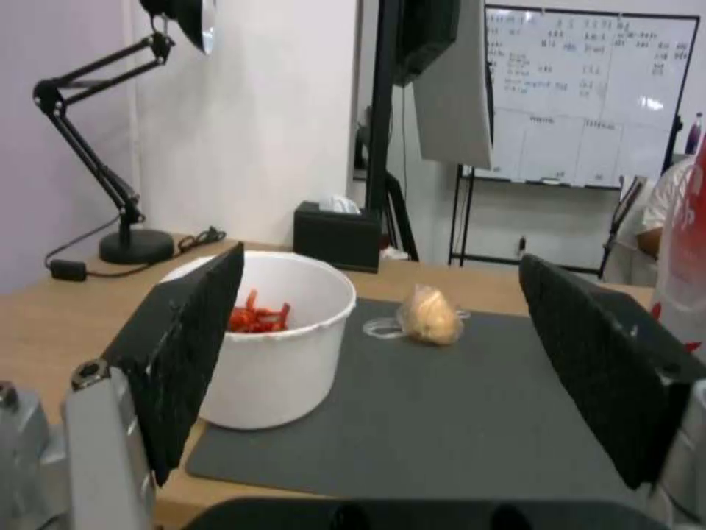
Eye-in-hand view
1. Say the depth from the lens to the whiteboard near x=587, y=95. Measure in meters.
2.766
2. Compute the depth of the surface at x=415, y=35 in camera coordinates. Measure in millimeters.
878
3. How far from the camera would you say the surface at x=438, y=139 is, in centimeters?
204.0
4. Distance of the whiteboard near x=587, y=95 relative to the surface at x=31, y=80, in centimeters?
329.7
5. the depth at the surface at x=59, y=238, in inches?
36.4
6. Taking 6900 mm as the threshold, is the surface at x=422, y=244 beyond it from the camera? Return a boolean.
false
